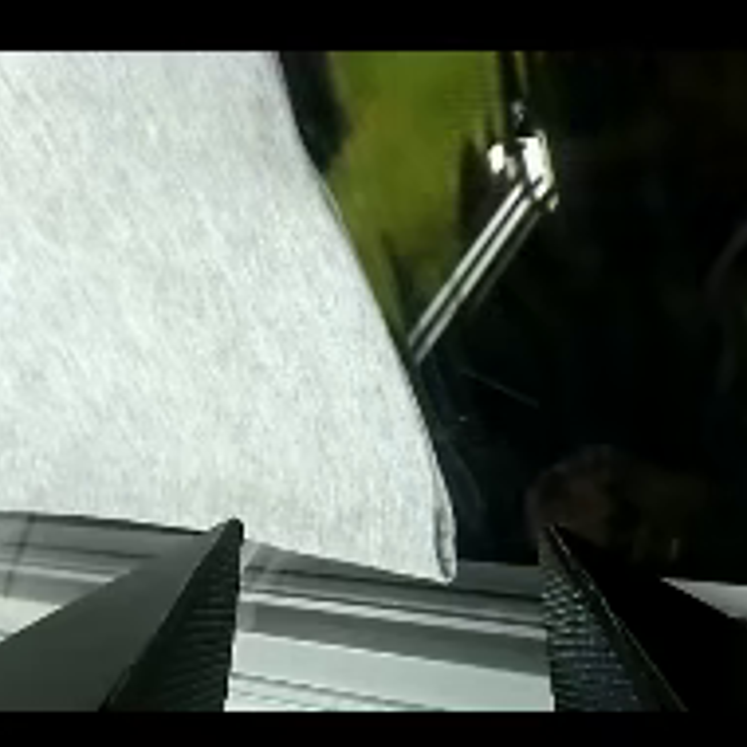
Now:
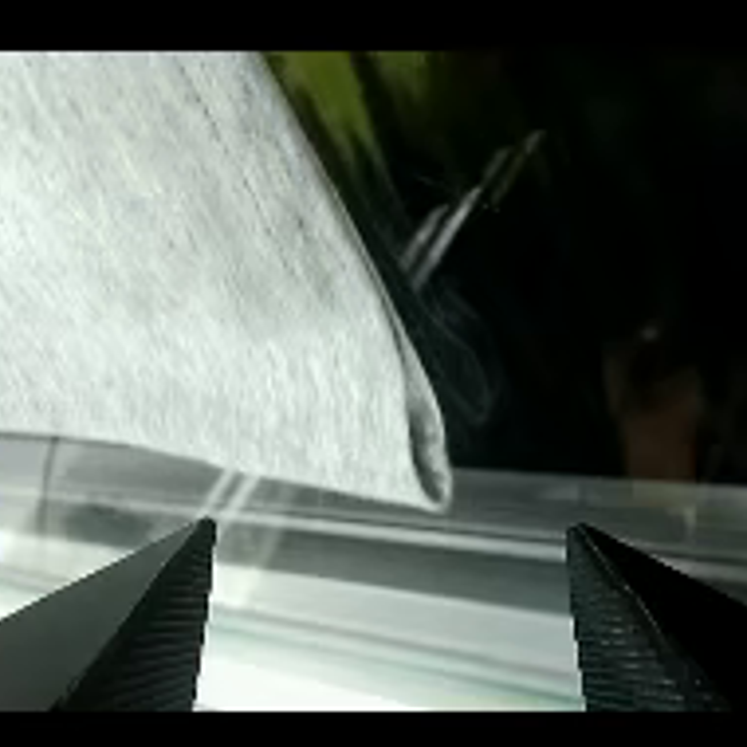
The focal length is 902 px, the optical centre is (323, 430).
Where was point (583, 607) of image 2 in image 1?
on the gripper
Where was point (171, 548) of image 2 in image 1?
on the gripper
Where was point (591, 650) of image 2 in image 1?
on the gripper
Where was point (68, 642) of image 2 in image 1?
on the gripper
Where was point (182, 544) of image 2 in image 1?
on the gripper
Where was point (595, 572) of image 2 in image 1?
on the gripper
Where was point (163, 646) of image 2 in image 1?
on the gripper
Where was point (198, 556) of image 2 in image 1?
on the gripper
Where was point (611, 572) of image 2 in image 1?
on the gripper
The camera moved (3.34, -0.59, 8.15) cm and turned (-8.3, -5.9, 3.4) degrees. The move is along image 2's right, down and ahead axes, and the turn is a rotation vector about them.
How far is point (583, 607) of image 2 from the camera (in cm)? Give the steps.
Match in image 1: it moves with the camera, so can't triangulate
Depth by eye ≈ 15.4 cm
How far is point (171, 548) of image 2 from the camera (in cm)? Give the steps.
Match in image 1: it moves with the camera, so can't triangulate
Depth by eye ≈ 15.1 cm
